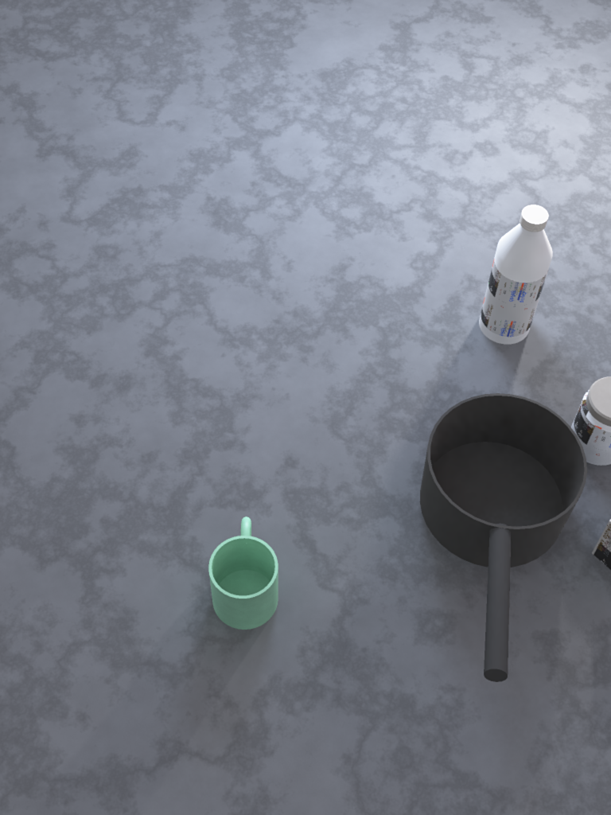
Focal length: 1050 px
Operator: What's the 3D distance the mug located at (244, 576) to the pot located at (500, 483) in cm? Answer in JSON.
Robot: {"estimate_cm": 31}
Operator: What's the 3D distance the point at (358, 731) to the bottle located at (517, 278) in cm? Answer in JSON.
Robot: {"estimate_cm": 54}
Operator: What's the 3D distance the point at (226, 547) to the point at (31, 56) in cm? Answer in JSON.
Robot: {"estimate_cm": 94}
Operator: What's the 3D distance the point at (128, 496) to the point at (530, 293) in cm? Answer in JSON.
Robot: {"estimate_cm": 53}
